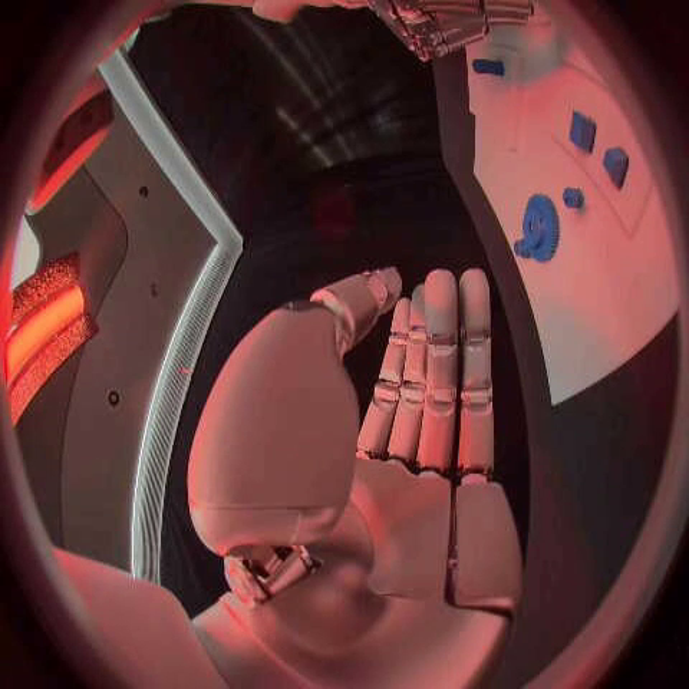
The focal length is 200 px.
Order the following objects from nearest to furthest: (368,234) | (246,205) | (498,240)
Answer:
1. (498,240)
2. (368,234)
3. (246,205)

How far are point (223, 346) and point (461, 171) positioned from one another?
1466mm

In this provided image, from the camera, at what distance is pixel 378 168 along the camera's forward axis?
42.11 inches

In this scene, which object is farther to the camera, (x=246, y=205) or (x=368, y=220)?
(x=246, y=205)

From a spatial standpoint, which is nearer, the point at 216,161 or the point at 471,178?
the point at 471,178

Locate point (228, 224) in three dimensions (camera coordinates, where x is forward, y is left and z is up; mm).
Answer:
(1483, 1085, 891)

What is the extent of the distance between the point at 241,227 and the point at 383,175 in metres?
1.38

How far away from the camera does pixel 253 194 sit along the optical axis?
4.455 feet

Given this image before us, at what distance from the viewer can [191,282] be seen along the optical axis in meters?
1.25

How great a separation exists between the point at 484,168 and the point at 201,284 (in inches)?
70.96

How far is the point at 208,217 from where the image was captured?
131.2 centimetres

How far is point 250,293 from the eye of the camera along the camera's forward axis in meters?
1.24

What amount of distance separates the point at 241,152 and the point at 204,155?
0.39m

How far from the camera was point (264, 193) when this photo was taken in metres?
1.34

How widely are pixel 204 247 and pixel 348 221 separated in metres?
1.25

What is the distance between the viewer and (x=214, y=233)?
4.505 feet

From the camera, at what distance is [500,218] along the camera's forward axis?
0.832ft

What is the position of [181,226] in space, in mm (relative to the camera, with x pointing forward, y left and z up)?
(1124, 1329, 768)

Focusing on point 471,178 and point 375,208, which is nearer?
point 471,178

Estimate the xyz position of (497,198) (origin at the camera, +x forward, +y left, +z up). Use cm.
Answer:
(24.4, -26.6, 20.6)

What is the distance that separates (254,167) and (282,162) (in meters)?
0.25

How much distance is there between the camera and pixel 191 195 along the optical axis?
1.15 m

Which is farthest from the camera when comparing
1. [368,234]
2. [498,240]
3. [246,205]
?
[246,205]
